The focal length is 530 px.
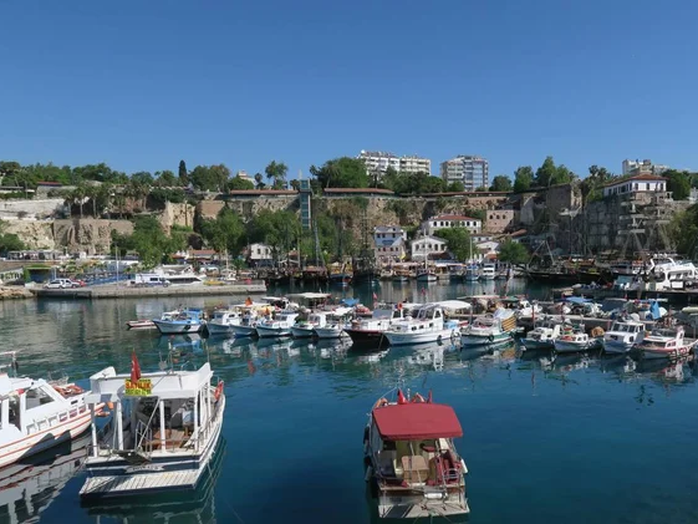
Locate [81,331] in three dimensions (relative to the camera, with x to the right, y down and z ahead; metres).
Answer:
(-20.13, 5.25, 39.46)

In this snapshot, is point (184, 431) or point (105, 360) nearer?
point (184, 431)

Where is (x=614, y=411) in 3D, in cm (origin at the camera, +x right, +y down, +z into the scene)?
(1030, 581, 2046)

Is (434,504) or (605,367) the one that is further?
(605,367)

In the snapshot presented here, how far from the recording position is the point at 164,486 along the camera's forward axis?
12.9 meters

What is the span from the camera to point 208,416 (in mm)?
15265

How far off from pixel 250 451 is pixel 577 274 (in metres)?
62.7

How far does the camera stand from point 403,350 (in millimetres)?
32073

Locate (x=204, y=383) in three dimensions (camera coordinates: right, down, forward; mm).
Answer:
(-4091, 3460, 14875)

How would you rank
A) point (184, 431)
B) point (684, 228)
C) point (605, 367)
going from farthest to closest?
point (684, 228)
point (605, 367)
point (184, 431)

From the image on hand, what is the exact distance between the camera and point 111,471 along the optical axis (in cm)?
1305

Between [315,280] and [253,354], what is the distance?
154 ft

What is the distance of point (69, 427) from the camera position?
57.5 ft

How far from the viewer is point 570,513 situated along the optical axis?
12.8 metres

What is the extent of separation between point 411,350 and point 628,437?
15406 mm

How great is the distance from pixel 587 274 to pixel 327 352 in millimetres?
47754

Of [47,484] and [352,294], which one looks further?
[352,294]

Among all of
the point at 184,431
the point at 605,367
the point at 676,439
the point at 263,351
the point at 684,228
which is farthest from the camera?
the point at 684,228

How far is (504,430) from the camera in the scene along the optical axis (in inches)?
719

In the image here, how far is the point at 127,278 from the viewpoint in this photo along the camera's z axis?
71.4 meters

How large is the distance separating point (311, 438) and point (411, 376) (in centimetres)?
968

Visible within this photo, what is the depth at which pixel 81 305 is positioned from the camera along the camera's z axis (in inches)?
2199

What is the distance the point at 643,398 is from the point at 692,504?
974cm
